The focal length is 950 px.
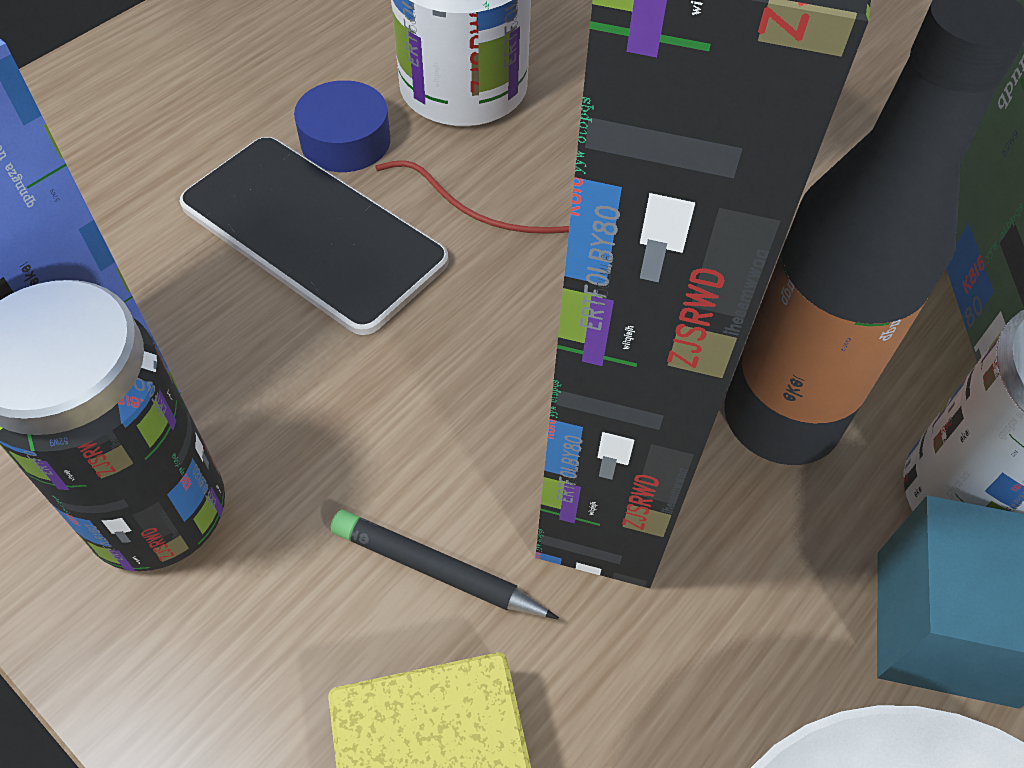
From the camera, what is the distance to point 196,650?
0.41 meters

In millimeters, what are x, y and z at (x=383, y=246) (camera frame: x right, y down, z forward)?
(-71, -76, 526)

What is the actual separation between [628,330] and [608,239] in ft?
0.12

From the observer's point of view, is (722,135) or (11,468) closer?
(722,135)

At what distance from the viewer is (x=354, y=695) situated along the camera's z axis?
37.3 cm

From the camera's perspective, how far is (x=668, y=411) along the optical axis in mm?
308

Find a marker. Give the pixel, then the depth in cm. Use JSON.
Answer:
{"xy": [435, 564], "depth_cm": 42.0}

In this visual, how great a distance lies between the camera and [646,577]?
419 mm

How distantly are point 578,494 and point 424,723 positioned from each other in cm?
10.7

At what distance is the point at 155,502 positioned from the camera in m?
0.38

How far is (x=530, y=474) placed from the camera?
18.07 inches

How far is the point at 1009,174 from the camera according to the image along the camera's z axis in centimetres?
47.0

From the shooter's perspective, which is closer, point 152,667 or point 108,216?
point 152,667

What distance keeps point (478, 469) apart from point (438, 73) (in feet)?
0.80

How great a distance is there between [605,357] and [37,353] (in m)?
0.20

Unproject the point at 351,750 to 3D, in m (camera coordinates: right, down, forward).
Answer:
(-0.061, 0.140, 0.362)

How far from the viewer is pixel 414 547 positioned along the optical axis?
1.392 feet

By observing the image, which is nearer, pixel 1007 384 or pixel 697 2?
pixel 697 2
